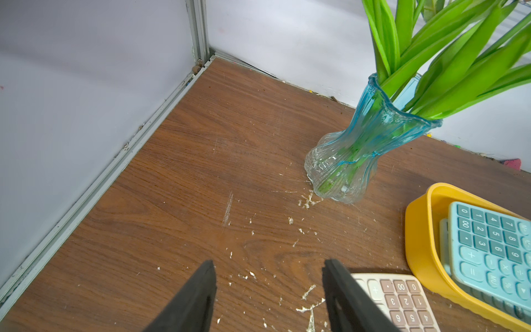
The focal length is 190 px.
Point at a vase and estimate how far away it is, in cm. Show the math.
Pixel: (340, 163)
Edges: (313, 185), (414, 92)
Span in the image = √((414 - 313)² + (185 - 92)²) = 137 px
Actual span ≈ 18.4 cm
Distance = focal length · actual span / span in the image = 190 · 18.4 / 137 = 25.5 cm
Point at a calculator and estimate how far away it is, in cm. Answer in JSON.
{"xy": [397, 294], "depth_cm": 26.3}
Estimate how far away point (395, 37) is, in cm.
16.5
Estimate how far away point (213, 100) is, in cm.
40.5
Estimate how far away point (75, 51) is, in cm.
24.0
